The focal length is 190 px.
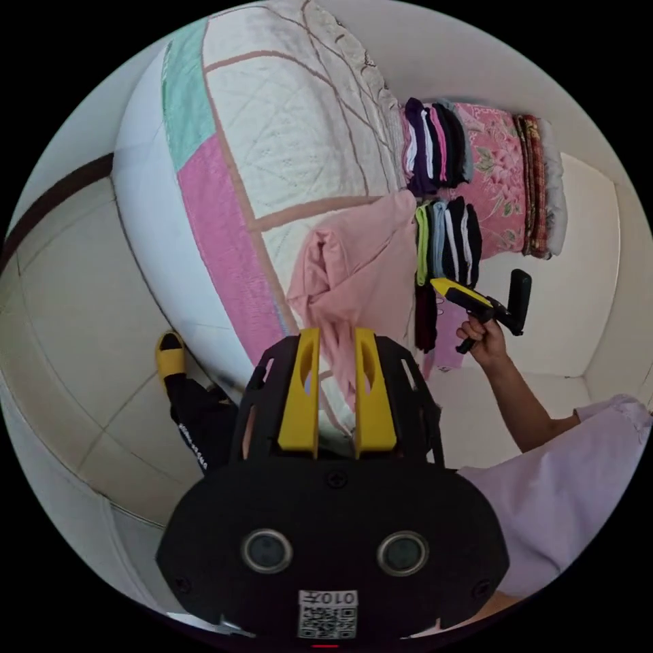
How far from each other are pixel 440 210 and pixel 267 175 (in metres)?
0.729

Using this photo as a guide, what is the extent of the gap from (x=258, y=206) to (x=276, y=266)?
0.072 metres

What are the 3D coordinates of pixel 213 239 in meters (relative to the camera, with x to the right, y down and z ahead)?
(-0.158, -0.130, 0.218)

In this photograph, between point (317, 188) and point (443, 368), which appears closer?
point (317, 188)

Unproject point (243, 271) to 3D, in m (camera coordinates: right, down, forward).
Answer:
(-0.112, -0.083, 0.231)

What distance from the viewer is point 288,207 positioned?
17.8 cm

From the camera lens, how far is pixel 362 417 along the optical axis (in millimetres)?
71

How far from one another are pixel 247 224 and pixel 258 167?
0.208 ft

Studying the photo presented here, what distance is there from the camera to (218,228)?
0.662 ft

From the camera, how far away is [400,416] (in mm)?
70

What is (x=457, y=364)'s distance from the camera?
184.9 centimetres

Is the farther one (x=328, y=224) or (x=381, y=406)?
(x=328, y=224)

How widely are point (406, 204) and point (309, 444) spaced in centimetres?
57.0

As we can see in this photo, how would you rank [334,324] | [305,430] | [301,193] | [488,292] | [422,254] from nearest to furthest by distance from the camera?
[305,430], [301,193], [334,324], [422,254], [488,292]

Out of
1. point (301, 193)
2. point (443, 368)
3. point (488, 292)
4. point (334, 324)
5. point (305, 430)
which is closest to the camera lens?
point (305, 430)

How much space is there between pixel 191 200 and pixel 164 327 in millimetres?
772

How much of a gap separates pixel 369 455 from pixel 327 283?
0.192 meters

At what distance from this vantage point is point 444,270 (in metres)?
0.730

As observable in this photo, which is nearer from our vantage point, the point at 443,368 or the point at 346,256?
the point at 346,256

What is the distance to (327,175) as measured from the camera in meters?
0.180

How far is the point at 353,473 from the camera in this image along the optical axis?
0.048m

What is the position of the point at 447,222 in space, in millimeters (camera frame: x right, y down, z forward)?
(457, -429, 580)

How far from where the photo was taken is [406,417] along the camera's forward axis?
0.225 feet
